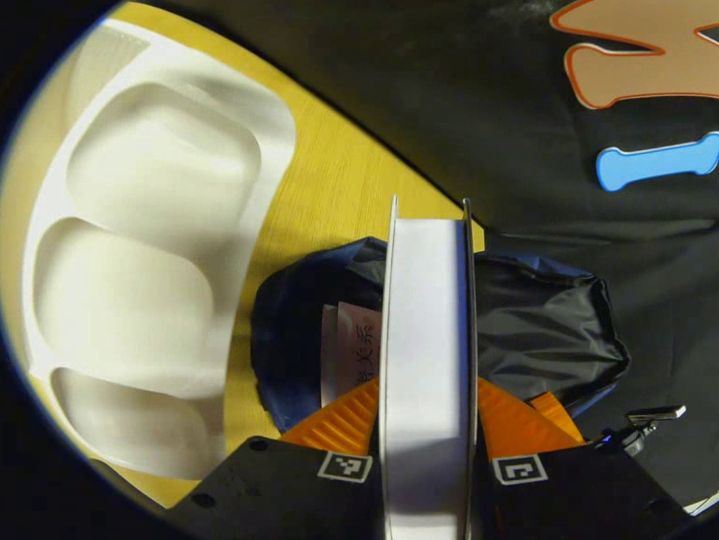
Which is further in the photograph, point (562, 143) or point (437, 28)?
point (562, 143)

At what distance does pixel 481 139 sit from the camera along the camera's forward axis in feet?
1.21

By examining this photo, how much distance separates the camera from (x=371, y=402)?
117 millimetres

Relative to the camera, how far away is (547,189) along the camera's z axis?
0.47 metres

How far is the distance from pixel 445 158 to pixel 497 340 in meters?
0.34

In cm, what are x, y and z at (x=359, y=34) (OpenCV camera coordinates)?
(-2.0, -25.9, 20.9)

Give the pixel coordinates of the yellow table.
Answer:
(341,185)

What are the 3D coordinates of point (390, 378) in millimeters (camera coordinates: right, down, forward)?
(10, 48, 110)

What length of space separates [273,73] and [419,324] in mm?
376

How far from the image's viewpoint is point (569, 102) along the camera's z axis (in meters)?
0.24

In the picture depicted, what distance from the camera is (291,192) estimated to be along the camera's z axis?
0.34 m

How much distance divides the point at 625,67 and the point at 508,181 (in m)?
0.33

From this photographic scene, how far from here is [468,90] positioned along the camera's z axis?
27.3 cm

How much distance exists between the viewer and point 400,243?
134 millimetres

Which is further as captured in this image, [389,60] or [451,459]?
[389,60]

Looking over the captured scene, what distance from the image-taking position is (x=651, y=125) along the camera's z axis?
8.13 inches

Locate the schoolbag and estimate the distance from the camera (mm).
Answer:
(555,324), 225 mm

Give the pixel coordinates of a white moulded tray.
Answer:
(155,259)

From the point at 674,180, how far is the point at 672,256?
435mm

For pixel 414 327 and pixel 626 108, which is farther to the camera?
pixel 626 108

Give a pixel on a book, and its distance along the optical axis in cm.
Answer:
(427, 353), 11.2 cm
